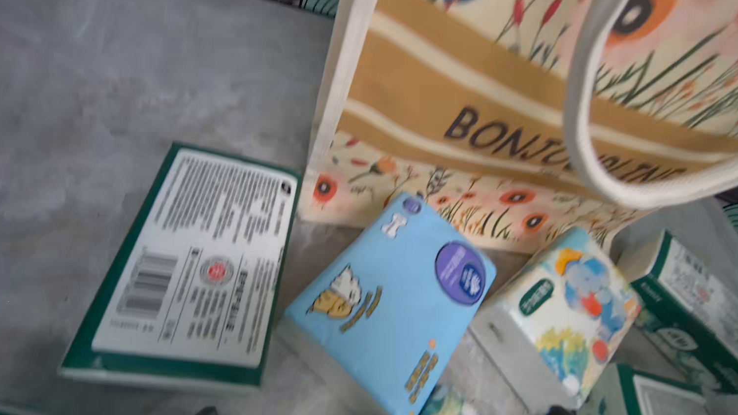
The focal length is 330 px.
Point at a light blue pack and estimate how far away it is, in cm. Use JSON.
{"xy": [376, 324], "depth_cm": 20.9}
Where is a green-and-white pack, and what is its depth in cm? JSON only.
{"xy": [179, 315], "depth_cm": 17.3}
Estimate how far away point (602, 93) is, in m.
0.183
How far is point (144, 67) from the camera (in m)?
0.307
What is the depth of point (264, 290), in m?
0.193
